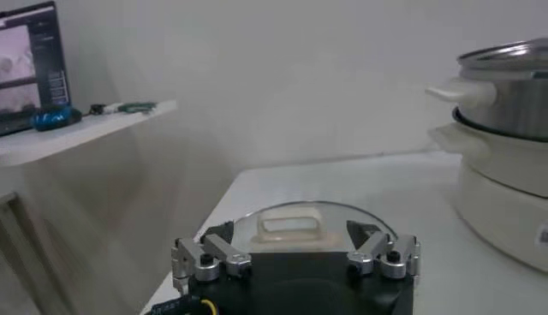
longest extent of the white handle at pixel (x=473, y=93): 7.2 centimeters
